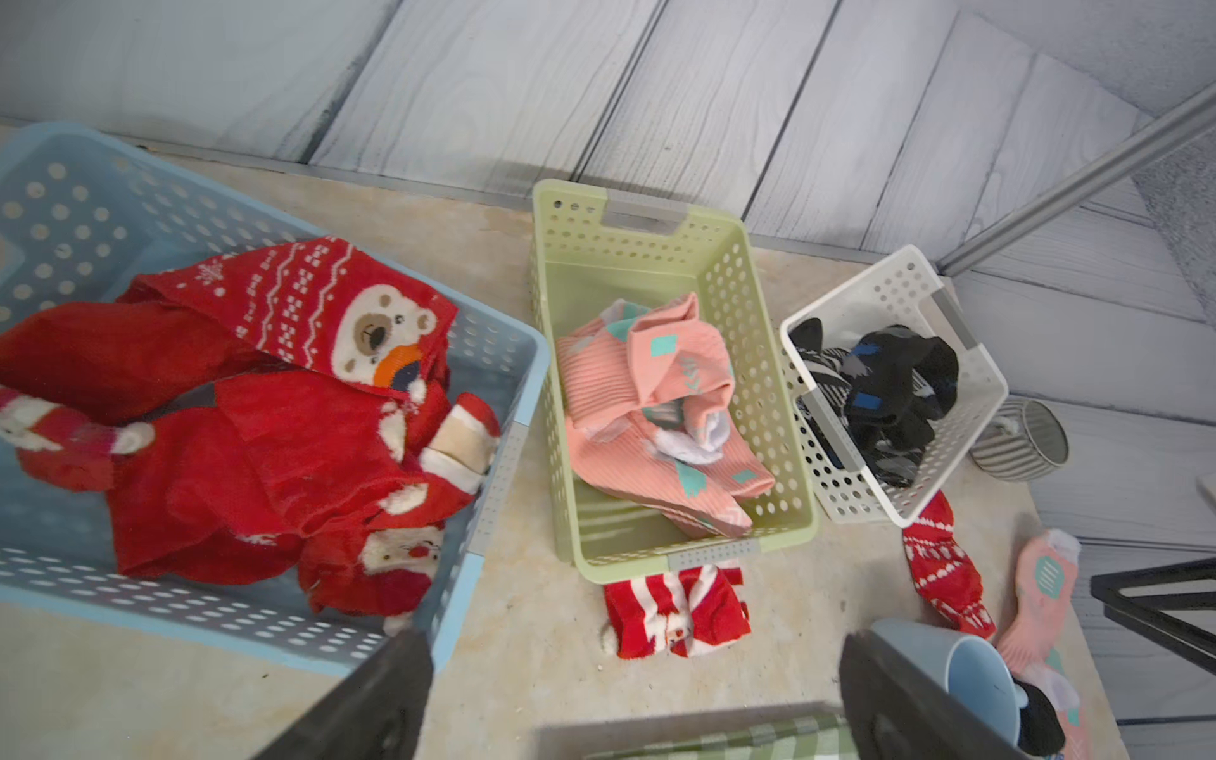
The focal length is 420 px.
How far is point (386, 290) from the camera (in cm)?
27.1
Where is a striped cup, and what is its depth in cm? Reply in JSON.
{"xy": [1021, 441], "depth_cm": 51.9}
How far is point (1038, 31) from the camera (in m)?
0.385
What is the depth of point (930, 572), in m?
0.467
